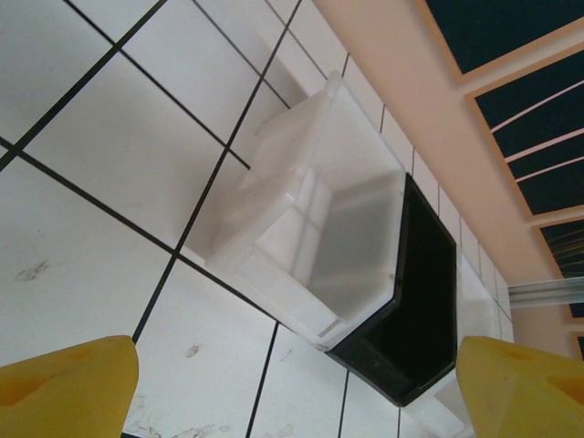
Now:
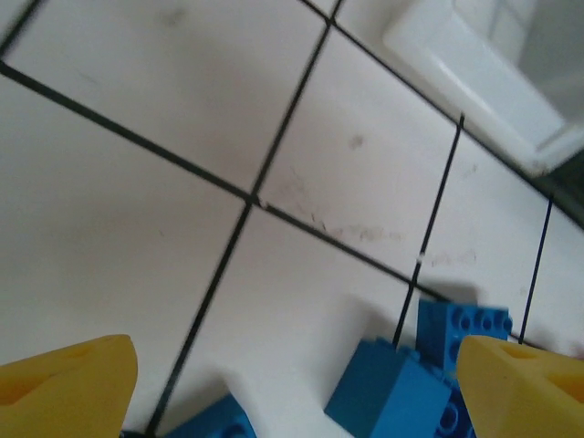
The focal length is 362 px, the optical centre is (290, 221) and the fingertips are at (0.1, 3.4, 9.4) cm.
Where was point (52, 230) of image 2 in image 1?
out of view
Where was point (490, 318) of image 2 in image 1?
out of view
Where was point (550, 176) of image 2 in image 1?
[331, 352]
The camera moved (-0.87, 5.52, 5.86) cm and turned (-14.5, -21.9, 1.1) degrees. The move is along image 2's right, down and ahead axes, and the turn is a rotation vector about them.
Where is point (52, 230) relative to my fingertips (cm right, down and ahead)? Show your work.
Match in image 1: out of view, so can't triangulate
Depth ≈ 12.3 cm
Right of the camera = (x − centre x) × depth ÷ focal length = (52 − 290) × 12.3 ÷ 362 = -8.1 cm
Down from the camera = (y − centre y) × depth ÷ focal length = (230 − 221) × 12.3 ÷ 362 = 0.3 cm
Offset = (right, down, depth) − fingertips = (-8.1, 0.3, 12.3) − (0.1, 3.4, 9.4) = (-8.2, -3.1, 2.9) cm
Would closing now pinch that exact spot? no
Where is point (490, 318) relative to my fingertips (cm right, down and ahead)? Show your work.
Match in image 1: out of view, so can't triangulate
Depth ≈ 18.4 cm
Right of the camera ≈ 10.3 cm
Down from the camera ≈ 5.0 cm
Offset = (right, down, depth) − fingertips = (10.3, 5.0, 18.4) − (0.1, 3.4, 9.4) = (10.2, 1.6, 9.0) cm
Would closing now pinch that exact spot? no
